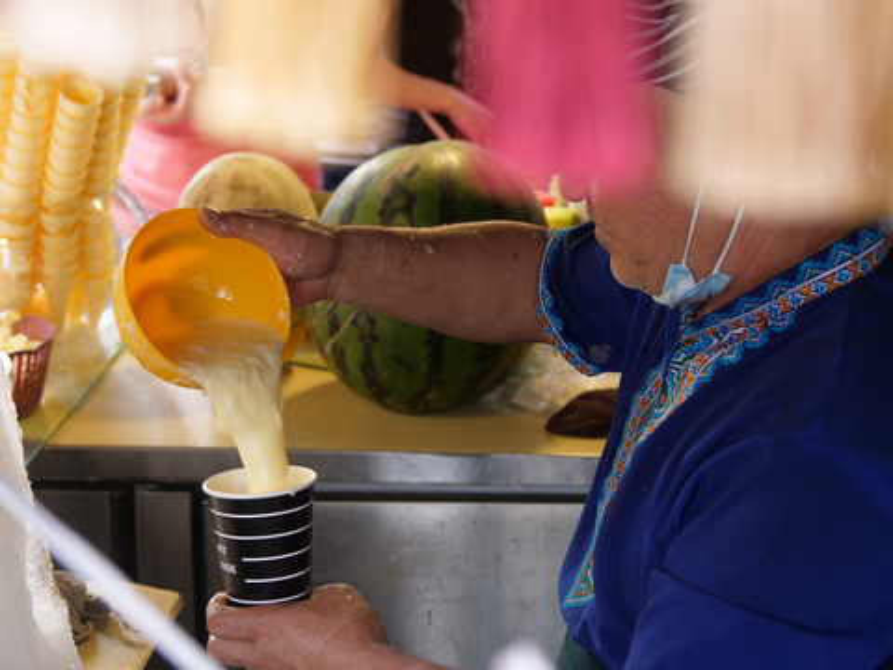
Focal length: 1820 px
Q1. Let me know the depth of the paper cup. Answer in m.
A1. 1.24 m

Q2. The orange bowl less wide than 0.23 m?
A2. yes

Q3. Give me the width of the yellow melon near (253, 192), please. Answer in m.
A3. 0.12 m

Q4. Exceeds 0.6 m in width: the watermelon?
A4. no

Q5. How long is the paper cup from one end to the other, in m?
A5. 0.09 m

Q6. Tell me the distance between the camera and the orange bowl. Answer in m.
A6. 1.44 m

